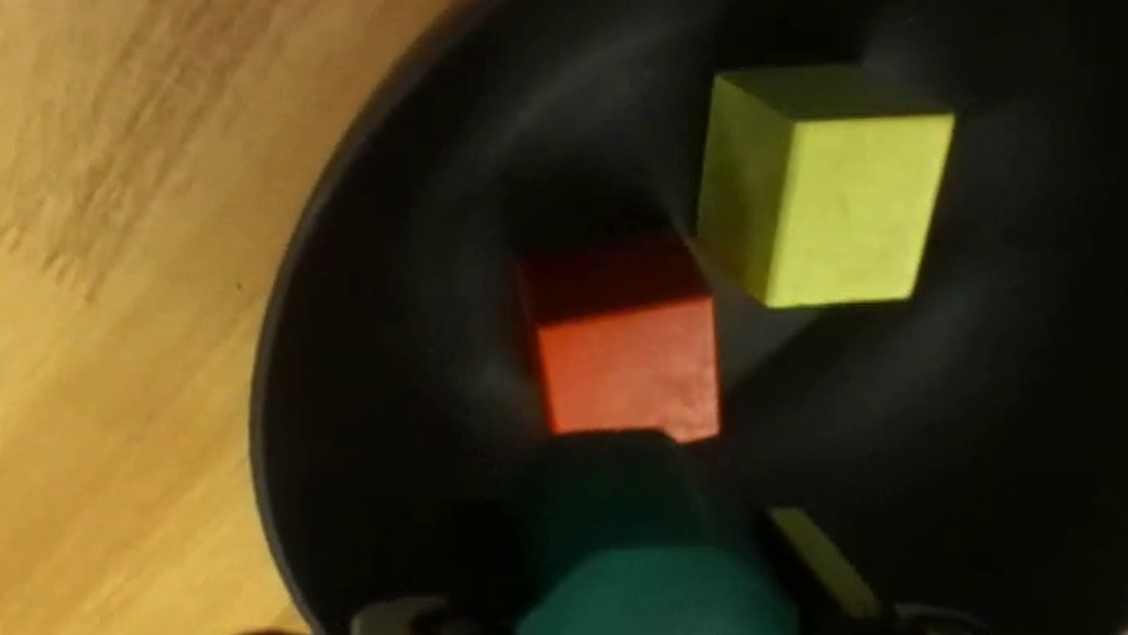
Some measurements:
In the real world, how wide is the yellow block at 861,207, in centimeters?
roughly 4.1 centimeters
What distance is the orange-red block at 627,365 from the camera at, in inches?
roughly 8.3 inches
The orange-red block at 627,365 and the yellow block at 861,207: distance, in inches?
roughly 1.9 inches
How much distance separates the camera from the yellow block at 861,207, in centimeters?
roughly 19.8 centimeters
